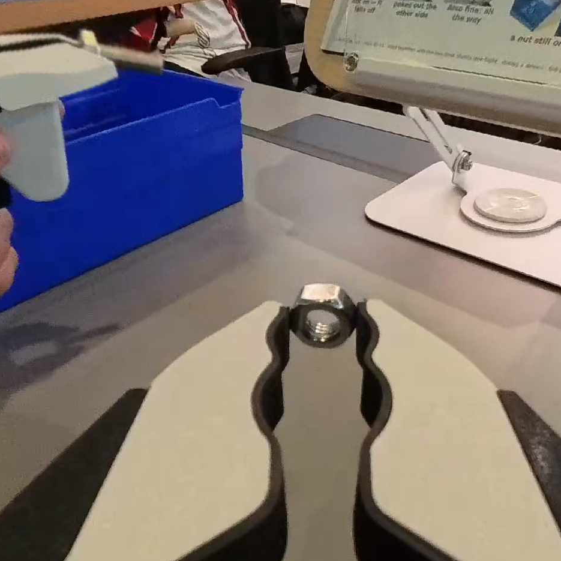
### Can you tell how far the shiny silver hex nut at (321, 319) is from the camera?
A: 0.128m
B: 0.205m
A

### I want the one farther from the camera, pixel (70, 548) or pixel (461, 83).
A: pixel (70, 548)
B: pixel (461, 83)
B

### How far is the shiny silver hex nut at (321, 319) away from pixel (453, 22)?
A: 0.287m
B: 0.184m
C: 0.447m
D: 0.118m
A

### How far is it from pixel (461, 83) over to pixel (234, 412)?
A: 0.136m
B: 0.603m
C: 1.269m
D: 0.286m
D

